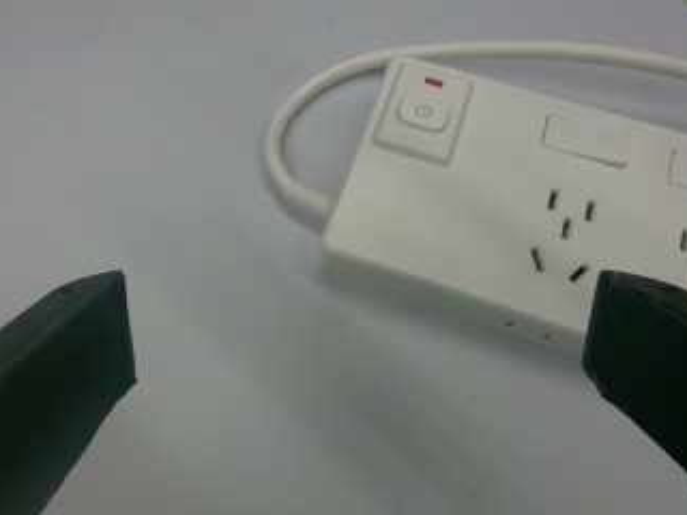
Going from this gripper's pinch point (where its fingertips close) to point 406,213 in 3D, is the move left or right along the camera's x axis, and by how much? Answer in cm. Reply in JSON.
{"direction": "right", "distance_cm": 2.0}

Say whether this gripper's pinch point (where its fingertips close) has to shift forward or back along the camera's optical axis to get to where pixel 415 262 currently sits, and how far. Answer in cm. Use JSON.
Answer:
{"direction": "forward", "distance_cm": 4.5}

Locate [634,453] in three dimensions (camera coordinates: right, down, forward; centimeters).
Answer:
(9.8, 6.7, 16.4)

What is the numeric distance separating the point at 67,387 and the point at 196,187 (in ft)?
0.438

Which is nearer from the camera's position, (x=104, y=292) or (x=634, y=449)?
(x=104, y=292)

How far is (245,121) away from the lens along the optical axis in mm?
201

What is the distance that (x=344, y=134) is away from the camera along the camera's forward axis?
0.200 meters

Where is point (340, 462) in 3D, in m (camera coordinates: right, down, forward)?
(-0.001, 0.071, 0.160)

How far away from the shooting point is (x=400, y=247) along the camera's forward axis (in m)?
0.159

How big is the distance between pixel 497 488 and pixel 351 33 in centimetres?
19.6

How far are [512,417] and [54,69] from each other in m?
0.244

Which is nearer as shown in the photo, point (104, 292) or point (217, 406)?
point (104, 292)

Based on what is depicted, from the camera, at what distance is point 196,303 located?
0.176 metres

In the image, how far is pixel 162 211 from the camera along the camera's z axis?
18.7cm

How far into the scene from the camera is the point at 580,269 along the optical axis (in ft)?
0.519

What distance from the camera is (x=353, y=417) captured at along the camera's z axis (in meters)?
0.165

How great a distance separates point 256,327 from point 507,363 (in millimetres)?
93

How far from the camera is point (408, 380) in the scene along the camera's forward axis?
169mm

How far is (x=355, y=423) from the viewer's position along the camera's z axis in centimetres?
16.4

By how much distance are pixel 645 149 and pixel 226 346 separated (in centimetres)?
16.7

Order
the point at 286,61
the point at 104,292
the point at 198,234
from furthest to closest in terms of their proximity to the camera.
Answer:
1. the point at 286,61
2. the point at 198,234
3. the point at 104,292

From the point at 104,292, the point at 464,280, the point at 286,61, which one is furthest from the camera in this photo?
the point at 286,61

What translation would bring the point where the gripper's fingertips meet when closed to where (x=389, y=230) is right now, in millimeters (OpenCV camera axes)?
(14, -16, 48)

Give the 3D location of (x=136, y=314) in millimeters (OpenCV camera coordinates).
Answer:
(-80, 22, 174)

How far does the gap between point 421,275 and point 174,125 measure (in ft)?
0.413

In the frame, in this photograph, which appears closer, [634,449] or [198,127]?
[634,449]

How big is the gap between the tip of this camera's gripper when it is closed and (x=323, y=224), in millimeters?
77
